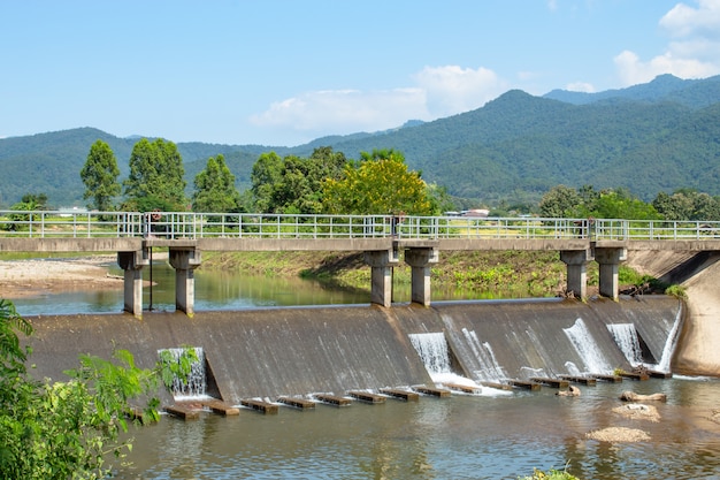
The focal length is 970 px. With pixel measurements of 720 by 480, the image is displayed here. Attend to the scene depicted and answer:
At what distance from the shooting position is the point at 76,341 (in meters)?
33.6

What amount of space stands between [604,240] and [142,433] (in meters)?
28.3

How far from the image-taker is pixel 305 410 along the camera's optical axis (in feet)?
110

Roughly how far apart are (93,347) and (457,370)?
14.9 metres

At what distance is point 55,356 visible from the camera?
32.8 metres

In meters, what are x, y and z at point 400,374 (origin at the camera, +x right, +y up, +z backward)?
(1.62, -5.34, -38.38)

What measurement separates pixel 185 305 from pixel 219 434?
847 centimetres

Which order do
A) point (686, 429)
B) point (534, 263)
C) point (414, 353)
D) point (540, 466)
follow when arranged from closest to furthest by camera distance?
point (540, 466) → point (686, 429) → point (414, 353) → point (534, 263)

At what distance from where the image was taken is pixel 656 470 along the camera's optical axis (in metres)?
27.4

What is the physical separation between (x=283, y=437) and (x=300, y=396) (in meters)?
5.72

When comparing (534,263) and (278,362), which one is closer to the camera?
(278,362)

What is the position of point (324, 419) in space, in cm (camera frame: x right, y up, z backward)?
(-118, -603, -3247)

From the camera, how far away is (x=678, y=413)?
34.9m

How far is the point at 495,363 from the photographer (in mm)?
40781

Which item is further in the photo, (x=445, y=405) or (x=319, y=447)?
(x=445, y=405)

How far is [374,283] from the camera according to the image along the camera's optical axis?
4319 centimetres

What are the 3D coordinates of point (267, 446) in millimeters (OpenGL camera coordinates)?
(-2764, -6145, -28844)

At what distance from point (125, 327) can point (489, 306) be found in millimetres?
17066

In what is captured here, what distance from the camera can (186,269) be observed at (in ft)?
124

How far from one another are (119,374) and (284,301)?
51029 mm

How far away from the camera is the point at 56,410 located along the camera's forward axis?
1396cm

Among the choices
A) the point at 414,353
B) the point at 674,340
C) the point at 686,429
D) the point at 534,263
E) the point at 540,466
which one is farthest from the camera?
the point at 534,263
